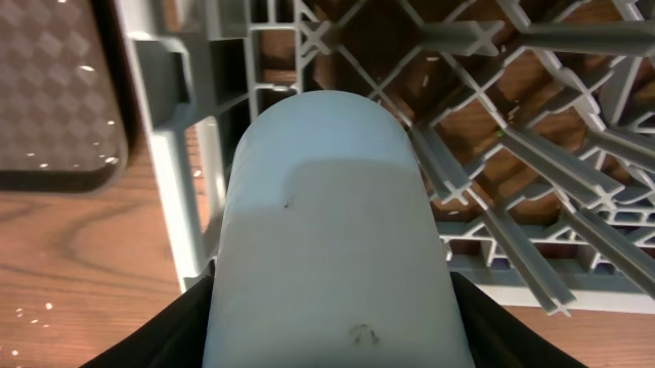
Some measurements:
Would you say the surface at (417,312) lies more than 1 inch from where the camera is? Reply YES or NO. YES
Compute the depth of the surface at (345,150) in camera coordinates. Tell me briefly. The surface at (345,150) sits about 3.6 inches away.
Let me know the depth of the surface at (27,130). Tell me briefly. Its depth is about 9.0 inches.
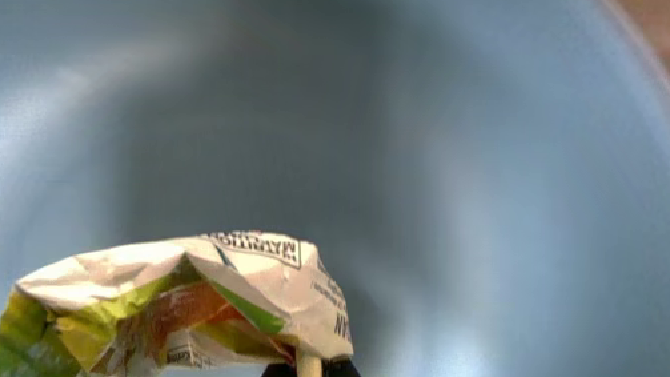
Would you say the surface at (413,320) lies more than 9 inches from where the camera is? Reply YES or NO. NO
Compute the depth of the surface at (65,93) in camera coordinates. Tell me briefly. The surface at (65,93) sits about 4.4 inches away.
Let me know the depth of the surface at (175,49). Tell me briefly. Its depth is about 4.7 inches.
